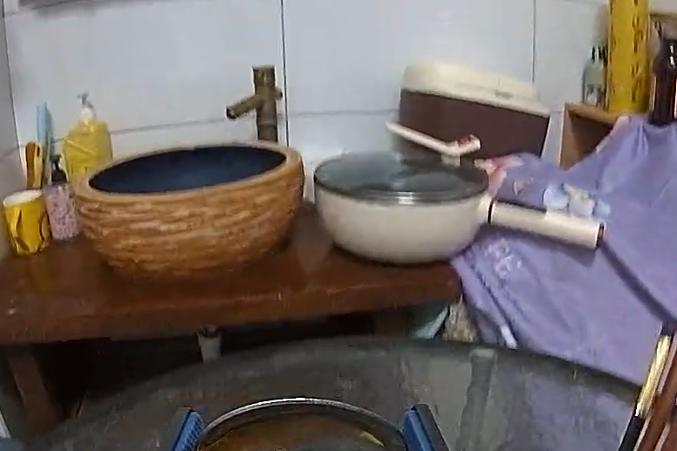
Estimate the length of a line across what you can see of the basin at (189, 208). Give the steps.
Actual size ≈ 35.0 cm
Edges: (80, 227), (303, 192)
Apparent size = √((303 − 80)² + (227 − 192)²) = 226 px
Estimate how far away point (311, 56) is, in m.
1.054
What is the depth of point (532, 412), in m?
0.493
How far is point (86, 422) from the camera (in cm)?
50.2
